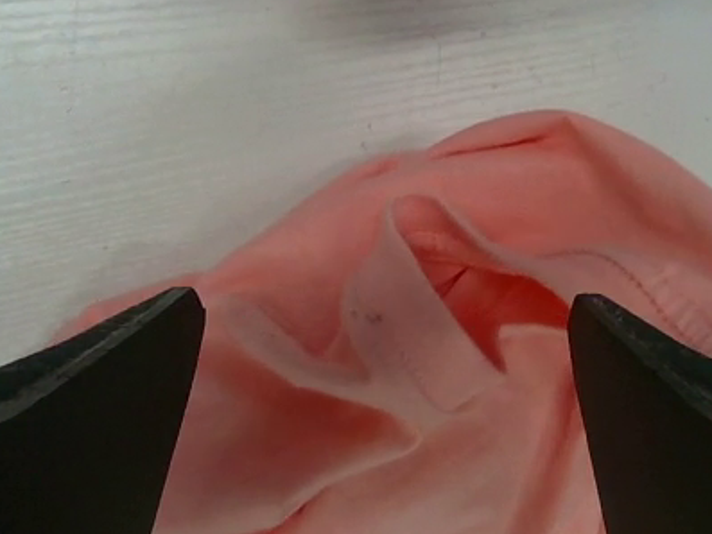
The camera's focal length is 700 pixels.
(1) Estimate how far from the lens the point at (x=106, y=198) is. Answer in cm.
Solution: About 25.4 centimetres.
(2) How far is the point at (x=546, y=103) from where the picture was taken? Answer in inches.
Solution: About 11.2 inches.
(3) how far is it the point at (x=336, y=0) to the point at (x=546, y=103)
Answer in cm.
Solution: About 9.6 centimetres.
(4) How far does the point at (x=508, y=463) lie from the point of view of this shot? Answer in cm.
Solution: About 25.1 centimetres.
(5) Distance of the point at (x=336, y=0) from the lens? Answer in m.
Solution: About 0.259 metres.
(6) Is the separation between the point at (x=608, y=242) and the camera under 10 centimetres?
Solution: No.
